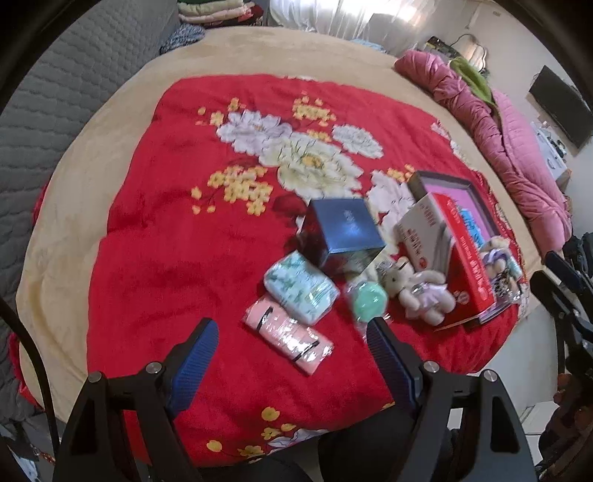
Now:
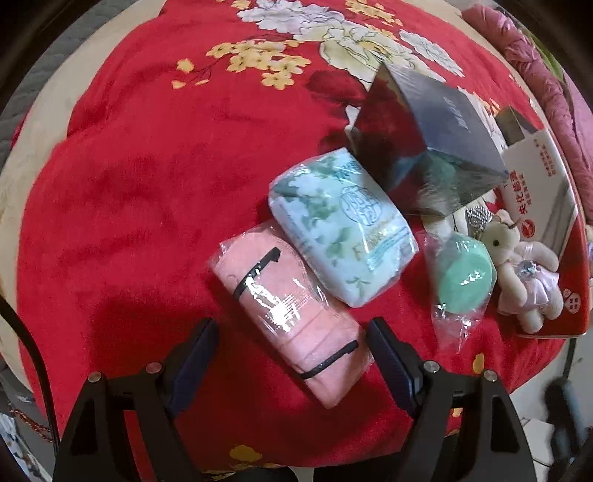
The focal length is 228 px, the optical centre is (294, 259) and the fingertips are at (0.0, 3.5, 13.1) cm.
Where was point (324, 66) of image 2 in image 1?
[281, 191]
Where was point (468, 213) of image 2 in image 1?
[376, 266]
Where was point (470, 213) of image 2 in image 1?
[377, 266]
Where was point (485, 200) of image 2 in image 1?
[389, 254]
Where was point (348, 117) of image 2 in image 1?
[298, 225]
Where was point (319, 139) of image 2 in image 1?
[283, 244]
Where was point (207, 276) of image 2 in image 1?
[241, 324]
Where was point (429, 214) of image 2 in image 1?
[349, 273]
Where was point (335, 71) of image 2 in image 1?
[288, 194]
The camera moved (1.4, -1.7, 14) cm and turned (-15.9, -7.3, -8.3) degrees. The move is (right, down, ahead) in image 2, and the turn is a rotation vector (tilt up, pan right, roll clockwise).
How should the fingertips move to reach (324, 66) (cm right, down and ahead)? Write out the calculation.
In image 1: (281, 191)
Lens distortion: too large to triangulate
Depth ≈ 14.5 cm
Right of the camera ≈ 2.6 cm
Down from the camera ≈ -16.8 cm
Offset = (right, down, depth) - fingertips = (2.6, -16.8, 14.5) - (0.0, 3.5, 13.1) = (2.6, -20.3, 1.4) cm
Between the fingers? no
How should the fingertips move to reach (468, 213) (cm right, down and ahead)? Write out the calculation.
In image 1: (376, 266)
Lens distortion: too large to triangulate
Depth ≈ 14.5 cm
Right of the camera ≈ 14.4 cm
Down from the camera ≈ -3.8 cm
Offset = (right, down, depth) - fingertips = (14.4, -3.8, 14.5) - (0.0, 3.5, 13.1) = (14.4, -7.3, 1.4) cm
Between the fingers? no
